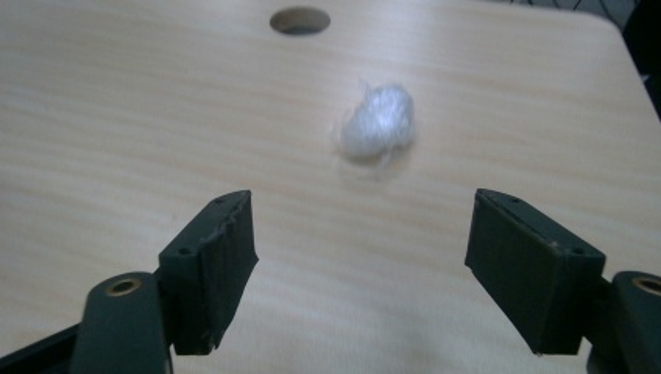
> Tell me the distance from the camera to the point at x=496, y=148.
0.193 meters.
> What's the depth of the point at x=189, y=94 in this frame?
0.219 meters.
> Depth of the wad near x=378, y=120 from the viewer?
0.185 meters.
